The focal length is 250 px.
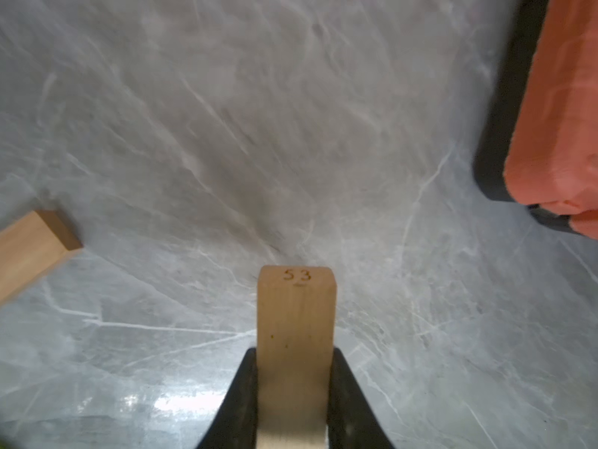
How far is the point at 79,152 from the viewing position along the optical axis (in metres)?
0.133

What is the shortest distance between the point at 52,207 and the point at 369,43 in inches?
8.32

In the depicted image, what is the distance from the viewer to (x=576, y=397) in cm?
22.5

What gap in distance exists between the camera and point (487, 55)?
0.622 feet

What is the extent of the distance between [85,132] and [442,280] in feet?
0.804

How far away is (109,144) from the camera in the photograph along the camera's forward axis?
13.6 centimetres

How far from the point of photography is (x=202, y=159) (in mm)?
148

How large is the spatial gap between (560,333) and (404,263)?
0.159 m

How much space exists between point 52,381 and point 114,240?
0.080 metres

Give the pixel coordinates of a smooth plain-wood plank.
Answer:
[295, 311]

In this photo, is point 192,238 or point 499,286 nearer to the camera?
point 192,238

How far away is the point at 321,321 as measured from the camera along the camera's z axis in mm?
83

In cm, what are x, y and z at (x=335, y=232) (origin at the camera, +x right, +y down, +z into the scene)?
(2.4, 0.5, 16.9)

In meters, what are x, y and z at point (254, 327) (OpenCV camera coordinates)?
(-0.029, 0.061, 0.159)

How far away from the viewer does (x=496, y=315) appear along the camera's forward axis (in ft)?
0.664

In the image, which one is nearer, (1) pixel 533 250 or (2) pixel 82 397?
(2) pixel 82 397

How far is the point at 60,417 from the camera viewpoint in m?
0.137

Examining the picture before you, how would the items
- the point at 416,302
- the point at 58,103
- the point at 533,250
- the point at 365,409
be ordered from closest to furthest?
the point at 365,409 → the point at 58,103 → the point at 416,302 → the point at 533,250
